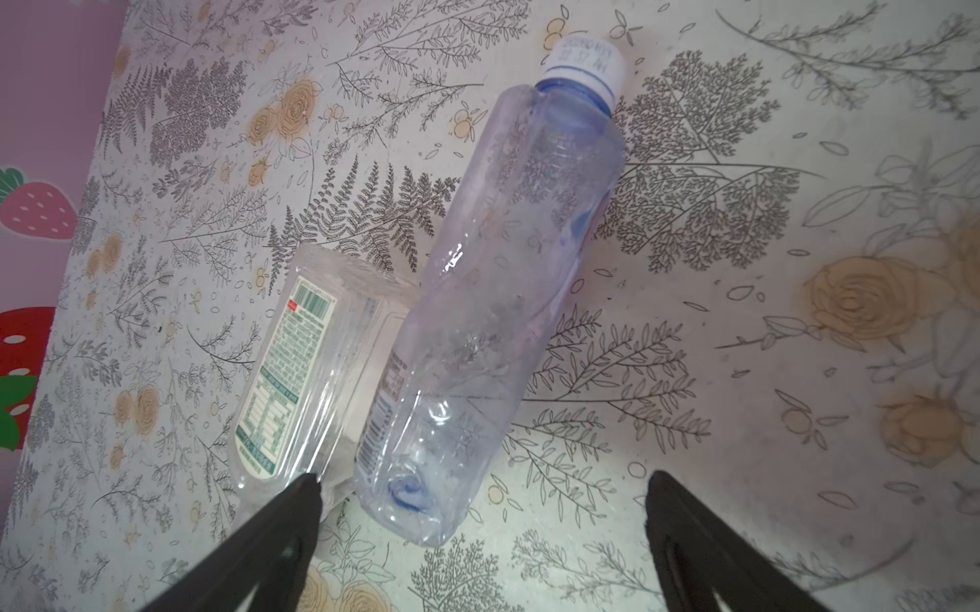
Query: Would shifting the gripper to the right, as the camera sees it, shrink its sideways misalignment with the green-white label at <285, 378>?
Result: No
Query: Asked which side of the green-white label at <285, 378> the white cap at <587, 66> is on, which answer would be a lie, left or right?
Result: Left
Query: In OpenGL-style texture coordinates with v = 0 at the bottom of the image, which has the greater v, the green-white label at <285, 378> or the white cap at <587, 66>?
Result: The white cap
